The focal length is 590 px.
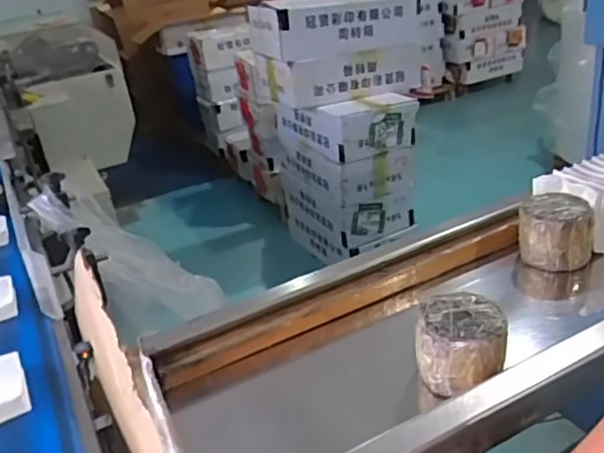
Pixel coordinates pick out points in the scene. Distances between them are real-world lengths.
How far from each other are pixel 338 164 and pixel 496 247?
1.498m

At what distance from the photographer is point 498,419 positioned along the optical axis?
1.705ft

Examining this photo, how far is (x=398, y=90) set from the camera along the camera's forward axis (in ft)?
8.016

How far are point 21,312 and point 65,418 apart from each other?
0.276 metres

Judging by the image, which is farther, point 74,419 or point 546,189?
point 546,189

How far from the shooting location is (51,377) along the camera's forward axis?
0.800 meters

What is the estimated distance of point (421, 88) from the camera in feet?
8.549

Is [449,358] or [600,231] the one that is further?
[600,231]

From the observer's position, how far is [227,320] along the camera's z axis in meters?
0.706

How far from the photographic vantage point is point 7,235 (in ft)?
3.961

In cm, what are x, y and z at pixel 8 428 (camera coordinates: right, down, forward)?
(-35.5, 24.5, 71.5)

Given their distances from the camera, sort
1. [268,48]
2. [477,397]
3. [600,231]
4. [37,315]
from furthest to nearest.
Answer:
1. [268,48]
2. [37,315]
3. [600,231]
4. [477,397]

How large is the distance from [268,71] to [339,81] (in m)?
0.303

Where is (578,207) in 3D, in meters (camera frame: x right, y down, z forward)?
(0.363, -0.025, 0.769)

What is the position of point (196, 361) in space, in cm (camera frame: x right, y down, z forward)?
(-12.1, 15.5, 67.6)

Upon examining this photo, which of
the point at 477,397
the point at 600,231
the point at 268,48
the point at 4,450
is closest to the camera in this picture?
the point at 477,397

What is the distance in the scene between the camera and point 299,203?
9.006 feet

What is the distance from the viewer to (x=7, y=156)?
135.2 cm

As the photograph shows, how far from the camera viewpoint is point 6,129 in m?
1.976

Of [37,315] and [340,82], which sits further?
[340,82]

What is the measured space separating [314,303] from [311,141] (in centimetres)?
177.0

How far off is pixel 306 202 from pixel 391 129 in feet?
1.865

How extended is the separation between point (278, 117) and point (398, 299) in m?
2.051
